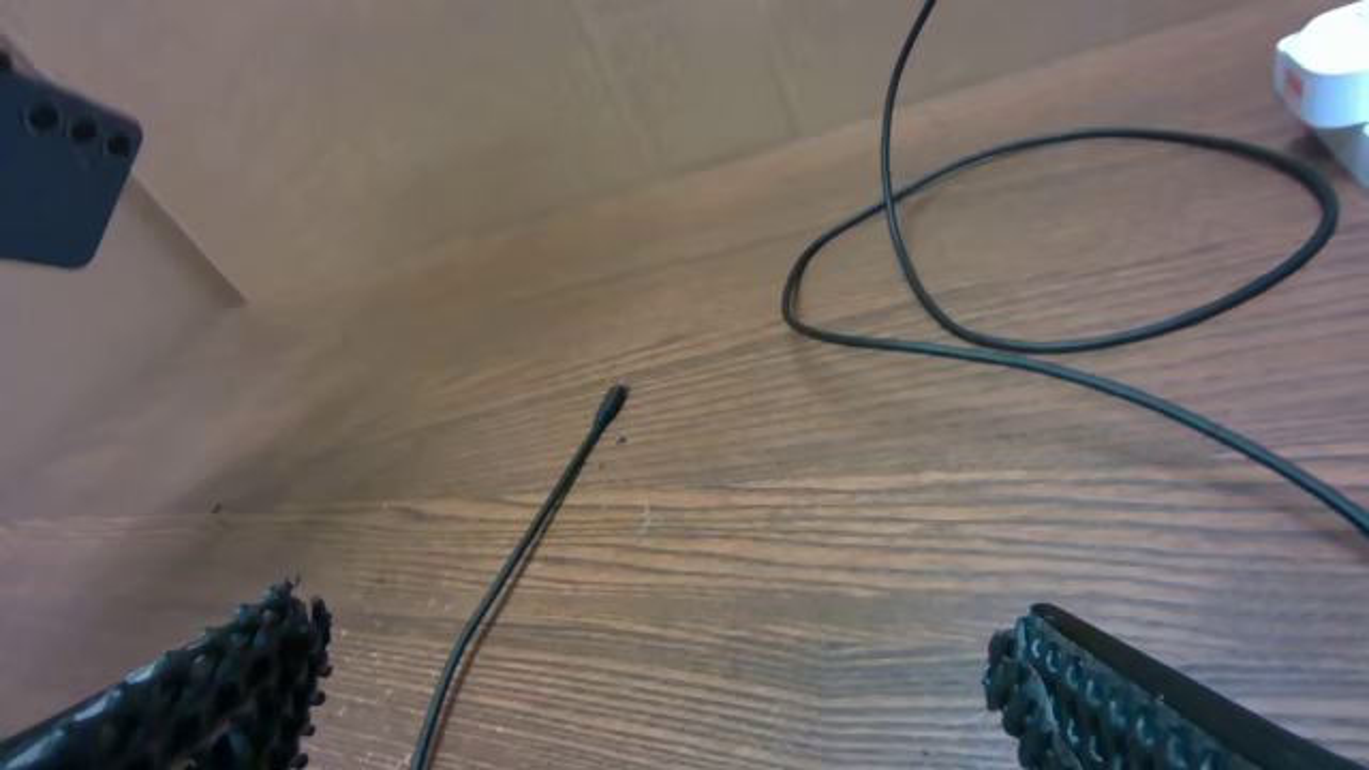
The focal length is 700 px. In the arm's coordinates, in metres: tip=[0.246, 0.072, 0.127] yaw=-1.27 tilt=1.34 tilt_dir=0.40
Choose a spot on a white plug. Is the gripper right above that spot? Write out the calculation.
White plug: pixel (1318, 54)
Spot straight below the gripper: below the picture
Gap right in the picture ≈ 0.245 m
Gap up in the picture ≈ 0.254 m
Picture right, in the arm's axes = (cos(yaw), sin(yaw)) = (cos(-1.27), sin(-1.27)) = (0.296, -0.955)
Picture up, in the arm's axes = (-sin(yaw), cos(yaw)) = (0.955, 0.296)
Move = gap right × picture right + gap up × picture up = 0.245 × (0.296, -0.955) + 0.254 × (0.955, 0.296) = (0.315, -0.159) m
New position = tip + move = (0.246, 0.072) + (0.315, -0.159) = (0.561, -0.087) m
Distance to move = √(0.315² + (-0.159)²) = 0.353 m
Lined up (within 0.02 m)? 0.353 ≥ 0.02, so no
